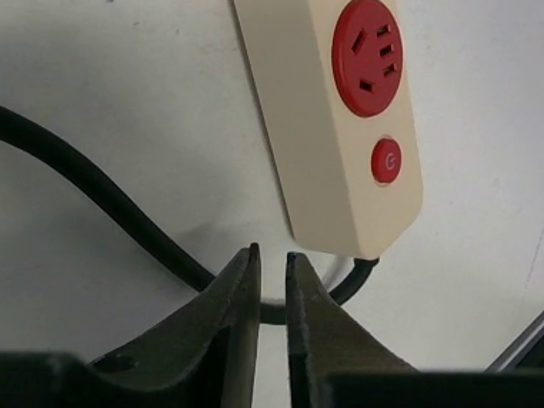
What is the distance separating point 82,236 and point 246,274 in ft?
0.174

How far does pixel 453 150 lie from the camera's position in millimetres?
272

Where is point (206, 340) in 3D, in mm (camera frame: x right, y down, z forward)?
(-10, 21, 87)

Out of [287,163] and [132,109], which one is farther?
[287,163]

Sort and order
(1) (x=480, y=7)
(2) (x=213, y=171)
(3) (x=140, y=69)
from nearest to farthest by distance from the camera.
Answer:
(3) (x=140, y=69)
(2) (x=213, y=171)
(1) (x=480, y=7)

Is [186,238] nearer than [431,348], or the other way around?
[186,238]

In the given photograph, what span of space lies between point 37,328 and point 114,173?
0.150 ft

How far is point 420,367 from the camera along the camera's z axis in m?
0.285

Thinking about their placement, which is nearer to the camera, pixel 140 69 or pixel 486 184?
pixel 140 69

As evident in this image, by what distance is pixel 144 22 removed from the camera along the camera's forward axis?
15.5cm

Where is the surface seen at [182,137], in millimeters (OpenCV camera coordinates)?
(-27, -20, 169)

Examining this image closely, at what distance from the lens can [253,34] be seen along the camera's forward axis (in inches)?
6.69

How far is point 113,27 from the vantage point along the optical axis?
149mm

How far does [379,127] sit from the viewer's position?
182mm

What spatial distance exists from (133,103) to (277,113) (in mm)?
46

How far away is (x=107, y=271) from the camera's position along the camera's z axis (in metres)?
0.159

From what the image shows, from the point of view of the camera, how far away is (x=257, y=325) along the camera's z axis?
180mm

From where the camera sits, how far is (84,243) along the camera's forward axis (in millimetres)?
153

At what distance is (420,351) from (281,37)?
188 mm

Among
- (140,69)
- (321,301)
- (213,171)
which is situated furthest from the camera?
(213,171)

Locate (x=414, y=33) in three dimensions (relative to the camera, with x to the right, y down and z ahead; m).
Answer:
(0.061, -0.073, 0.237)

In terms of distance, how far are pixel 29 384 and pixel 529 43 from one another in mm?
335

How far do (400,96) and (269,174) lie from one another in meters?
0.052
